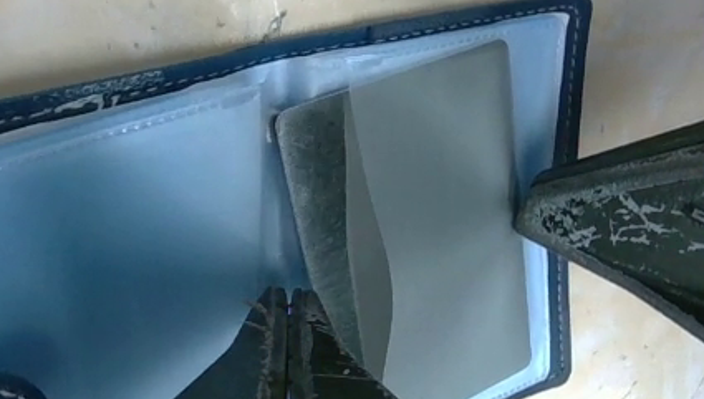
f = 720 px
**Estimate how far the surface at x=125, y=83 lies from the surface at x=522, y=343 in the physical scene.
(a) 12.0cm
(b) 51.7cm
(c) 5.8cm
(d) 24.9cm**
a

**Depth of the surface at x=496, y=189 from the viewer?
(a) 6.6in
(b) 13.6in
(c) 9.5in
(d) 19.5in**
a

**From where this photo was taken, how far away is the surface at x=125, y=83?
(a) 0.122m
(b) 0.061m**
a

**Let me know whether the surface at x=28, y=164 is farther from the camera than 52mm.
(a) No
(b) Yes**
b

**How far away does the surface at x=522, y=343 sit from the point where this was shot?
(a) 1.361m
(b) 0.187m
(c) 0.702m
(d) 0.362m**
b

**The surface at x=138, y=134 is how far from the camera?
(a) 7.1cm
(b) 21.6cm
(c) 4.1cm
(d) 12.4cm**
d

